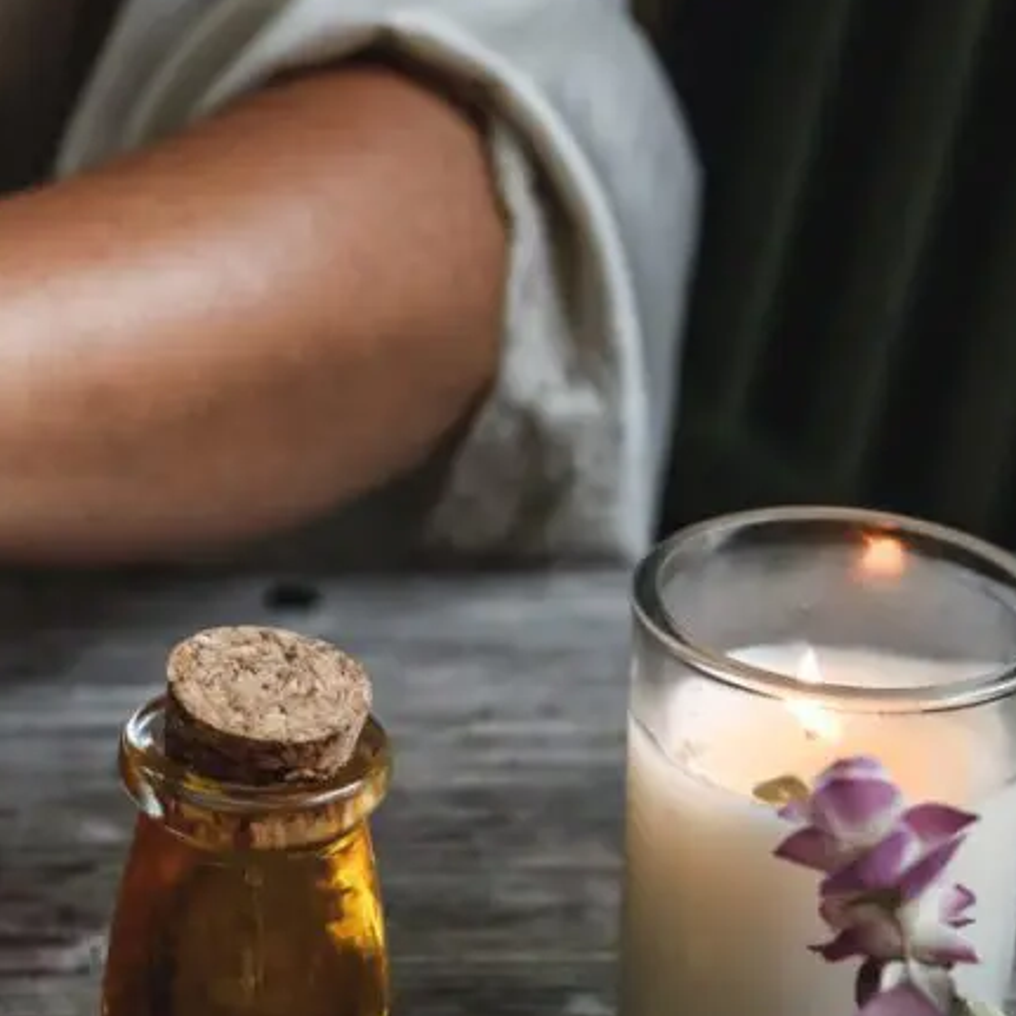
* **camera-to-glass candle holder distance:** 25.4 inches
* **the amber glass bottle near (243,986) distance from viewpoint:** 25.5 inches
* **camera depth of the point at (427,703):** 31.8 inches
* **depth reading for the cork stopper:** 24.7 inches
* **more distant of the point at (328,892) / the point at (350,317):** the point at (350,317)
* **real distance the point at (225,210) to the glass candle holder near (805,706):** 8.8 inches
